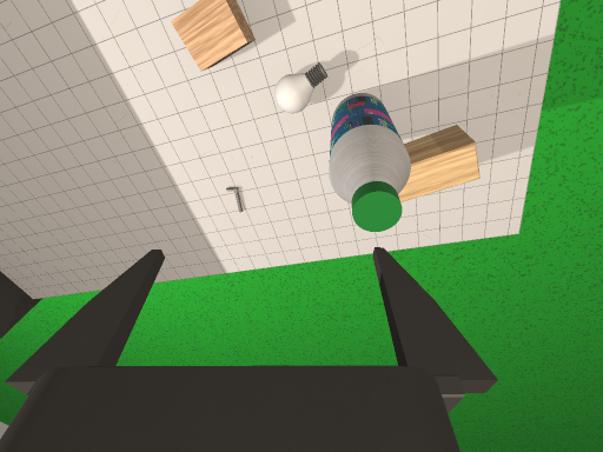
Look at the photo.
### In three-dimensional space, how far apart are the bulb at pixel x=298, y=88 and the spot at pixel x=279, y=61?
It comes to 4 cm.

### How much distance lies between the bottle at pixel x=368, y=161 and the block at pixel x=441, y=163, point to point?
approx 13 cm

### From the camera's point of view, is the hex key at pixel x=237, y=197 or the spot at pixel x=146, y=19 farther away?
The hex key at pixel x=237, y=197 is the more distant one.

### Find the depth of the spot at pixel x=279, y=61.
That's 30 cm.

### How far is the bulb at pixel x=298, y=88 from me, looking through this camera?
It's about 29 cm away.

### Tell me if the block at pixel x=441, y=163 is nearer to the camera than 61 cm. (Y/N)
Y

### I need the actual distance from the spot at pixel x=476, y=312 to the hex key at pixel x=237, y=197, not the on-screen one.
Best guess: 158 cm.

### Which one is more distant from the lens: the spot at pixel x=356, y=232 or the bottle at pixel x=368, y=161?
Farther: the spot at pixel x=356, y=232

